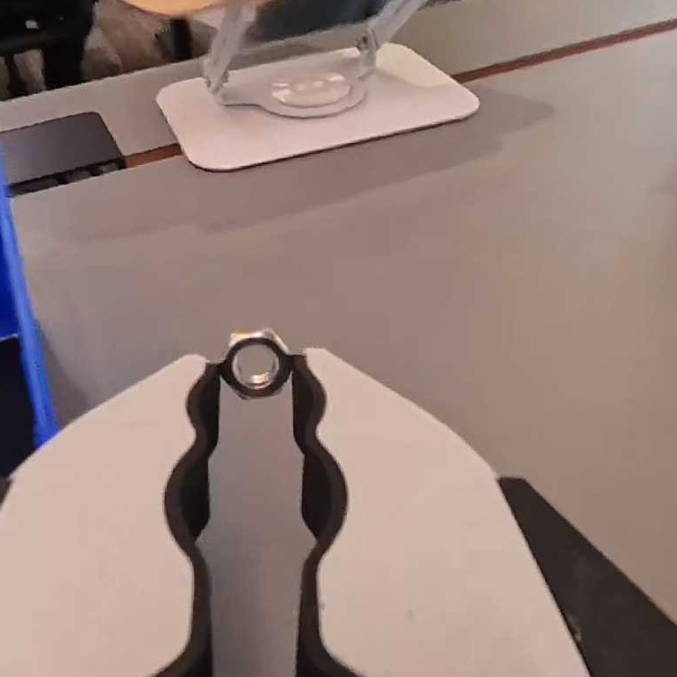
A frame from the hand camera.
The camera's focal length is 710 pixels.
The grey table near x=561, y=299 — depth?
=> Roughly 39.0 centimetres
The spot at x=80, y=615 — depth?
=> Roughly 7.0 centimetres
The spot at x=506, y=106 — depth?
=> Roughly 57.1 centimetres
